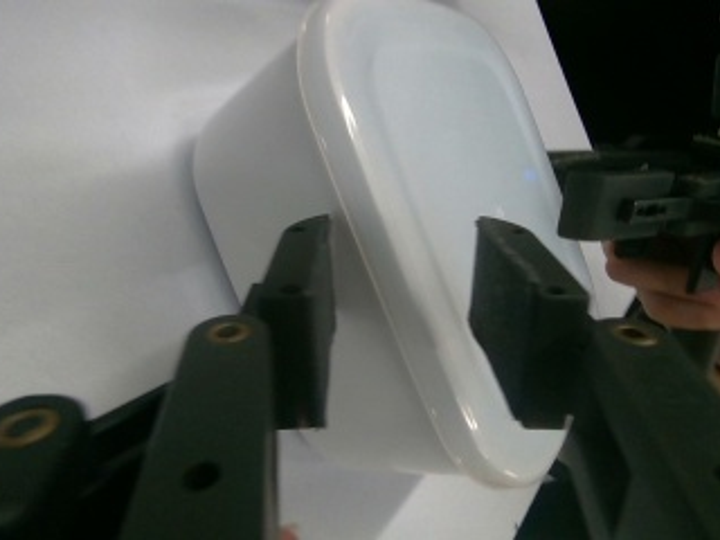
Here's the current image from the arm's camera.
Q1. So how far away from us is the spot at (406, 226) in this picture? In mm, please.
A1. 101 millimeters.

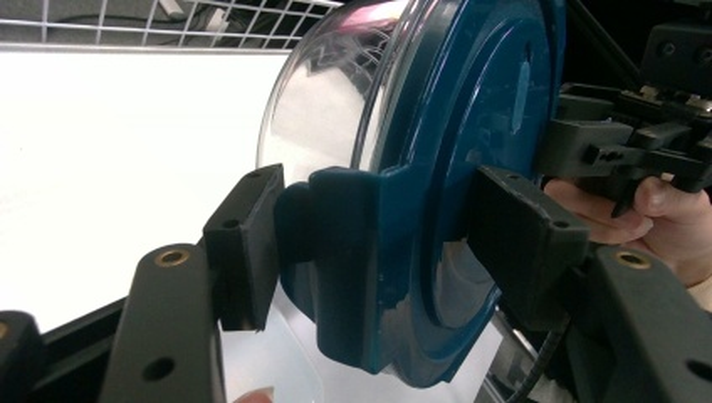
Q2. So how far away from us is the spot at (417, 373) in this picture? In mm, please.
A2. 126 millimeters.

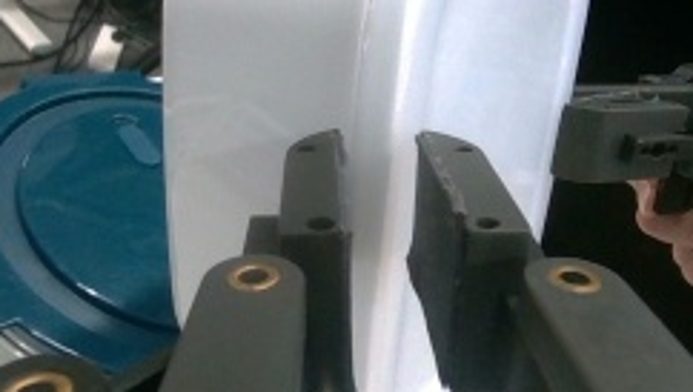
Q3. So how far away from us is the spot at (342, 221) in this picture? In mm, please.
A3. 87 millimeters.

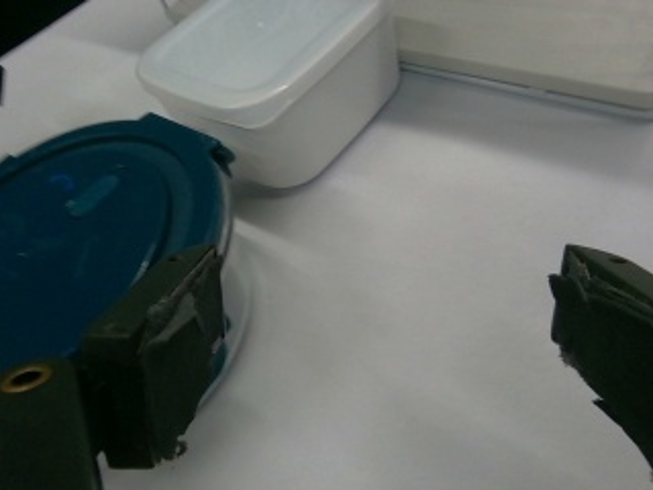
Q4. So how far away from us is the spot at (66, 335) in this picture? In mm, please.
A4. 136 millimeters.

